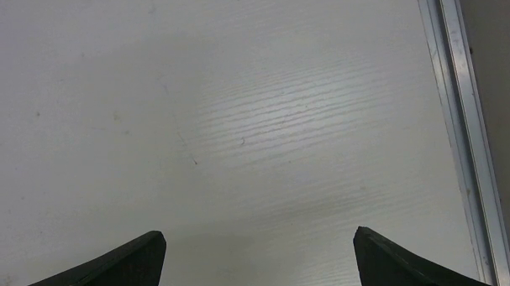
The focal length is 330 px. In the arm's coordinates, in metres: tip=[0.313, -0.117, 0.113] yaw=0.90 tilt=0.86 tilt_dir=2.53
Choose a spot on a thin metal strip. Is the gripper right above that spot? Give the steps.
Thin metal strip: at (470, 158)
Where the gripper would land: (272, 218)
Error right in the image ≈ 0.152 m
Error up in the image ≈ 0.043 m
Image right, in the arm's axes = (cos(yaw), sin(yaw)) = (cos(0.90), sin(0.90)) = (0.622, 0.783)
Image up, in the arm's axes = (-sin(yaw), cos(yaw)) = (-0.783, 0.622)
Move = error right × image right + error up × image up = 0.152 × (0.622, 0.783) + 0.043 × (-0.783, 0.622) = (0.061, 0.146) m
Goal = tip + move = (0.313, -0.117) + (0.061, 0.146) = (0.374, 0.029) m
Distance to move = √(0.061² + 0.146²) = 0.158 m
Lined up (within 0.02 m)? 0.158 ≥ 0.02, so no
